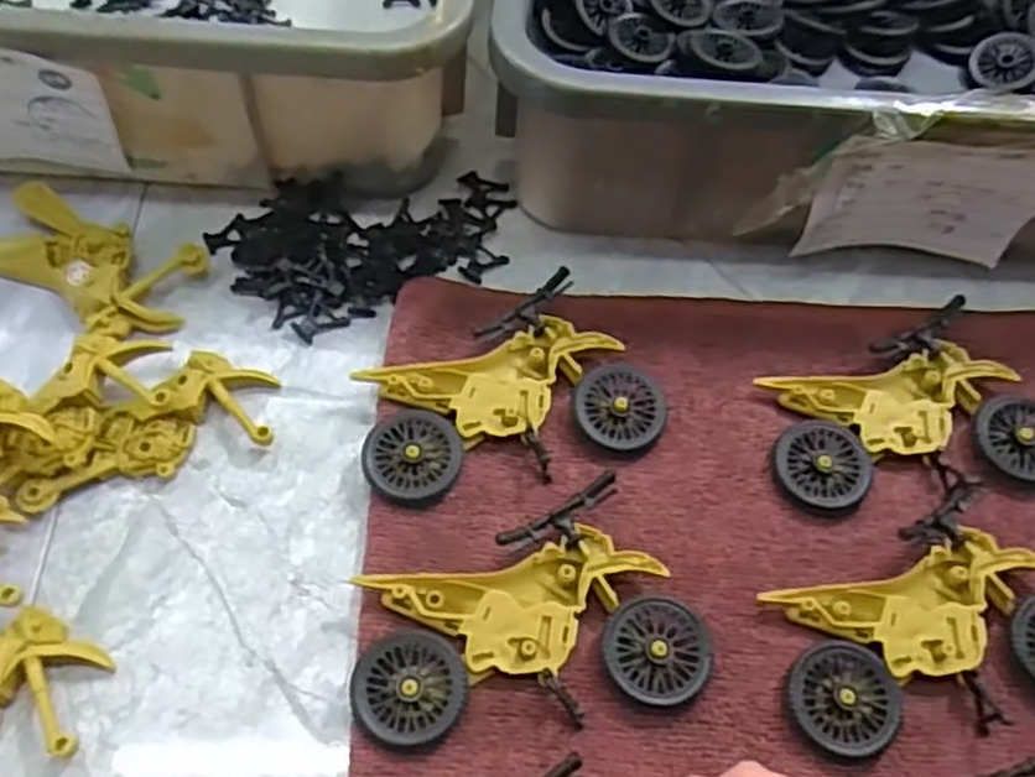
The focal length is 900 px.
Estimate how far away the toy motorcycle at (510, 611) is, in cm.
31.4
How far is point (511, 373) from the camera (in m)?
0.35
